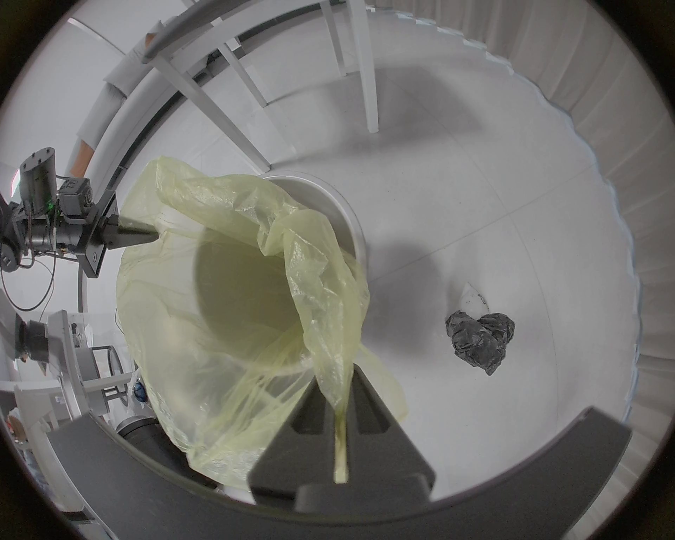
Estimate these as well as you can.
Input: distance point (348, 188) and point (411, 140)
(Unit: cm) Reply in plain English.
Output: The 3D distance between point (348, 188) and point (411, 140) comes to 22.7 centimeters.
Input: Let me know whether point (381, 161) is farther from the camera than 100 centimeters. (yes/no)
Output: no
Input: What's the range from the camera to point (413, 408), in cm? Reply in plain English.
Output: Along the camera's viewing axis, point (413, 408) is 34.0 centimeters out.
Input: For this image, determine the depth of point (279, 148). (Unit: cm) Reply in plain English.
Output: Point (279, 148) lies at roughly 49.6 centimeters from the camera.
